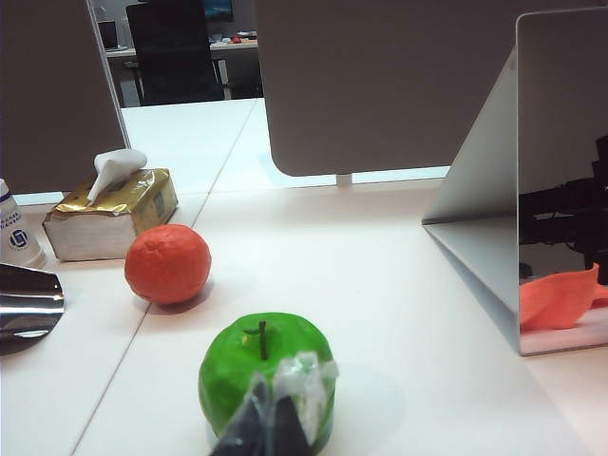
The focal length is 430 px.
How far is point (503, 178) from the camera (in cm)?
39.8
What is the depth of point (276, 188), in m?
0.639
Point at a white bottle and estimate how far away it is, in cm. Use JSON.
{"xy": [14, 238], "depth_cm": 45.9}
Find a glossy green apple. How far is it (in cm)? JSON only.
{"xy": [257, 365], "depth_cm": 23.6}
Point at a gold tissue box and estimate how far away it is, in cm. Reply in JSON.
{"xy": [109, 218], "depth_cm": 46.3}
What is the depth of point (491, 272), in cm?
38.4
